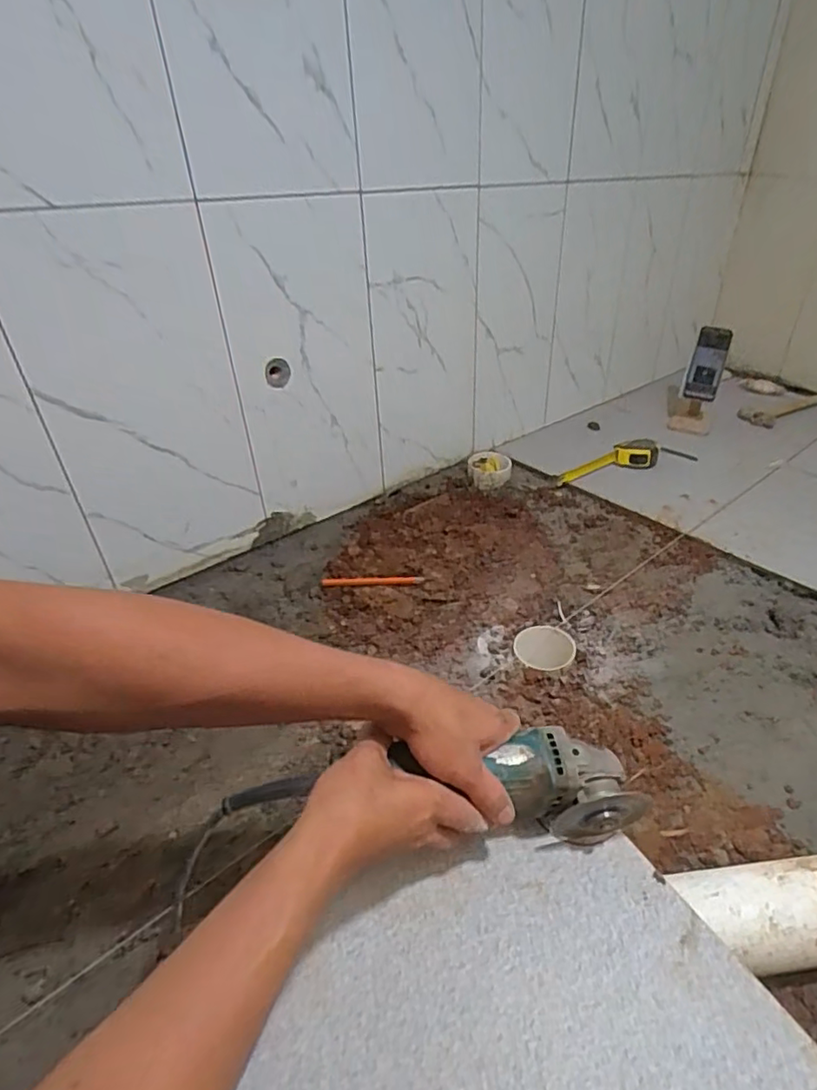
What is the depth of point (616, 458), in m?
1.324
